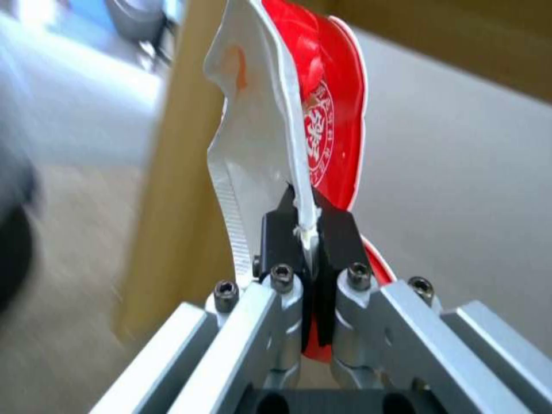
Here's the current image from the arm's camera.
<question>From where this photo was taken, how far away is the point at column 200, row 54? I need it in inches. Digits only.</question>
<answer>17.4</answer>
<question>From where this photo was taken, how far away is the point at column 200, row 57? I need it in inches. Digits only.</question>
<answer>17.4</answer>
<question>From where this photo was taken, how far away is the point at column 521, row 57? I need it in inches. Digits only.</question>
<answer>16.6</answer>
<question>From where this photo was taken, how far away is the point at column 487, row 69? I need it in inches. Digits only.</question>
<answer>17.7</answer>
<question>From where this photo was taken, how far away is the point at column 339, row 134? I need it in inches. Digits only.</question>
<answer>6.8</answer>
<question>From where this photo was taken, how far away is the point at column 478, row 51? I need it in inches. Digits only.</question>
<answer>17.8</answer>
